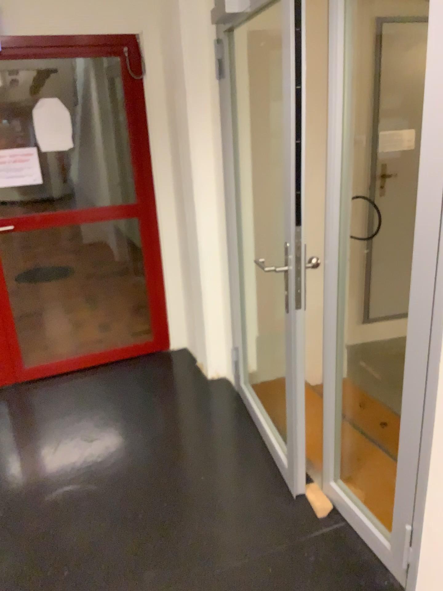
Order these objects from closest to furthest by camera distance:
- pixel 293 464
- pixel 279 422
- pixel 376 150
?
pixel 293 464 → pixel 279 422 → pixel 376 150

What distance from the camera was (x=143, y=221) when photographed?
3.35m

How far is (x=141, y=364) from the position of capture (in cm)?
348

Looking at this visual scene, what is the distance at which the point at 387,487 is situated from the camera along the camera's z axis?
87.2 inches

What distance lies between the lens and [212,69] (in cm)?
254

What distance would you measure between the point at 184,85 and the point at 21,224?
133 cm

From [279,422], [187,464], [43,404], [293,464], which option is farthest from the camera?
[43,404]

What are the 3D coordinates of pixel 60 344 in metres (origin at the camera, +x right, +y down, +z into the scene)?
(-1.22, 0.42, 3.80)

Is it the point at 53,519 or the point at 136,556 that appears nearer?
the point at 136,556

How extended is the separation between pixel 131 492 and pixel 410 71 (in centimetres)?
306

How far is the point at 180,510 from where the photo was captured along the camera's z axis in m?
2.15

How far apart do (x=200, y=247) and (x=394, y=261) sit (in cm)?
170

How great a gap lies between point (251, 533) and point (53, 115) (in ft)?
8.25

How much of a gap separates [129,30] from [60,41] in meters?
0.41

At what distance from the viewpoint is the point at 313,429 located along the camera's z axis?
230 centimetres

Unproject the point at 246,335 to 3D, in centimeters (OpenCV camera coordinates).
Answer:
(16, 28, 305)

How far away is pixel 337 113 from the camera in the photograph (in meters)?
1.64

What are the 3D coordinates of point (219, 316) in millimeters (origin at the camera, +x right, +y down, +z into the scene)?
(-8, 165, 3008)

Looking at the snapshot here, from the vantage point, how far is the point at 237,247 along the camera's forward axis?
2.83 metres

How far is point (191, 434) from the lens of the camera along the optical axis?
268 centimetres

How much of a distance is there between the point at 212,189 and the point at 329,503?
5.45 ft

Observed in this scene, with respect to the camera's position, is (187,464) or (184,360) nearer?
(187,464)
